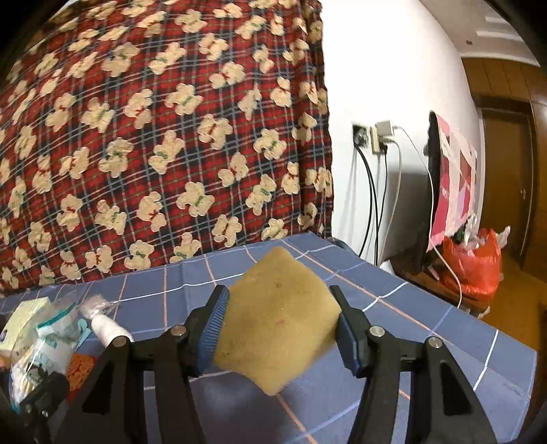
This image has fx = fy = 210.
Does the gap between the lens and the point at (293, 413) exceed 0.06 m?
yes

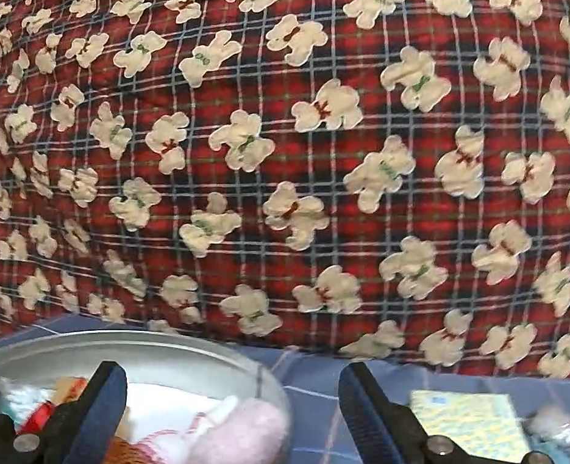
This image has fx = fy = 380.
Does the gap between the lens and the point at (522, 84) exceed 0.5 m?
no

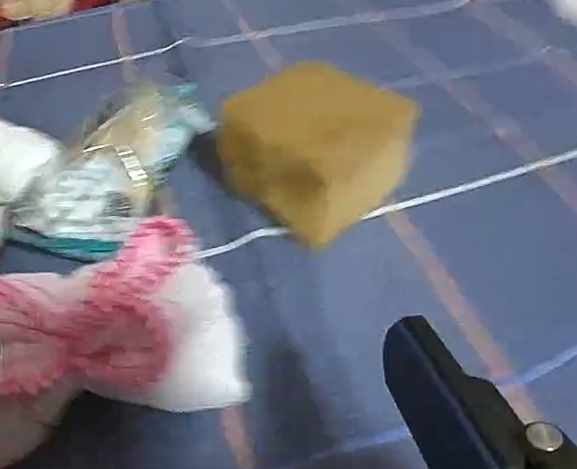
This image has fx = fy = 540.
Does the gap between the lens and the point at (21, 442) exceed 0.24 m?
no

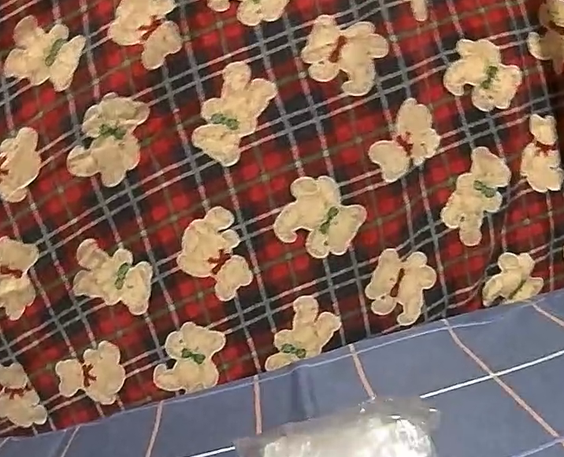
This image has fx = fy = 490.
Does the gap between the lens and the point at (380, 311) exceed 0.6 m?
no

